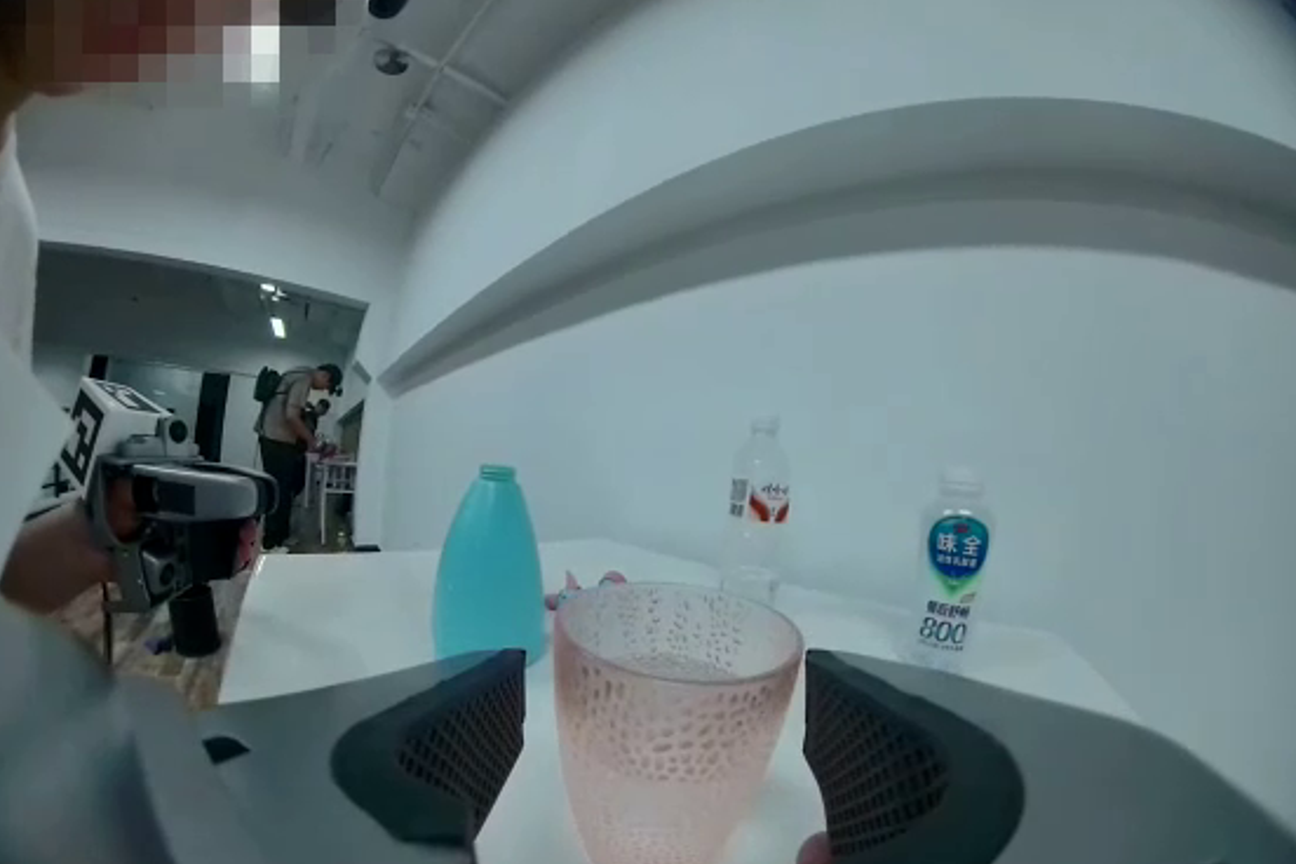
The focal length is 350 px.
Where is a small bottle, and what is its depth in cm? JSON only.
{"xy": [759, 484], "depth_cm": 36.3}
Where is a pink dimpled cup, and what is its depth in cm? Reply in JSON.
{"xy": [658, 656], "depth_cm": 10.7}
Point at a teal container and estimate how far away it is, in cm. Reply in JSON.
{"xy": [487, 599], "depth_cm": 20.9}
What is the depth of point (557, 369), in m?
0.95
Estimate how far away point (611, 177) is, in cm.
65.4
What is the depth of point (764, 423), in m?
0.39
